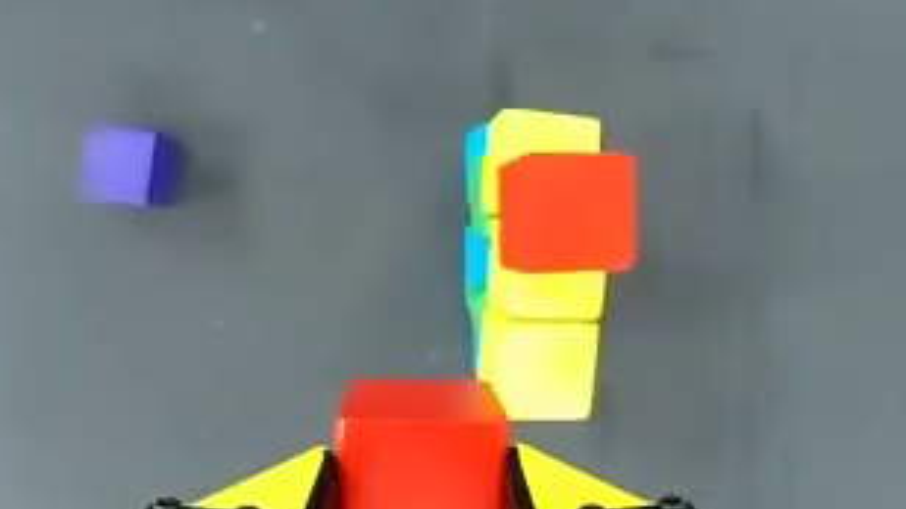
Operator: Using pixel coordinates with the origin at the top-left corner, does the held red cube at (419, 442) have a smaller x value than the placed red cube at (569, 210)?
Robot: Yes.
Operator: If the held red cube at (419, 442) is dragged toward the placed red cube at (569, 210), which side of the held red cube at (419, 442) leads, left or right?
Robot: Right.
